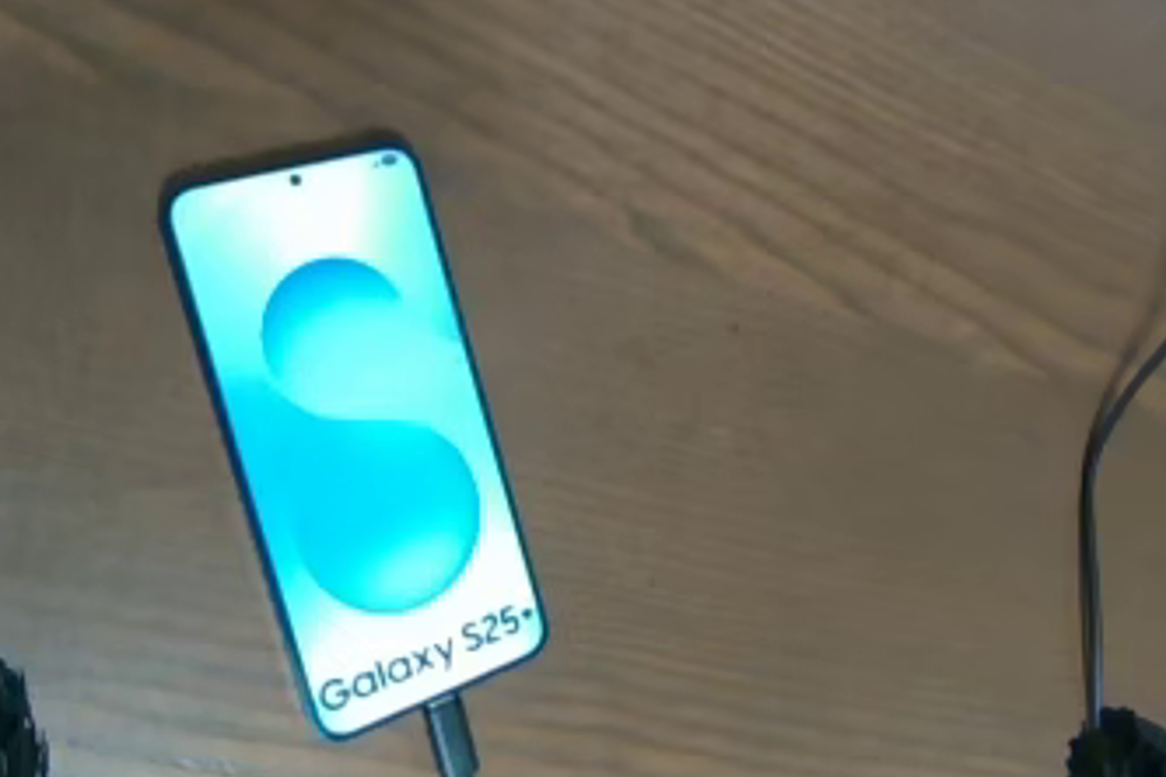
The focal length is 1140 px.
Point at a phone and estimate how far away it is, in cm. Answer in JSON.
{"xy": [299, 225], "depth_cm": 31.1}
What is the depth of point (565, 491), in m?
0.357
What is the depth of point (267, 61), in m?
0.319
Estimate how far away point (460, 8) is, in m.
0.348
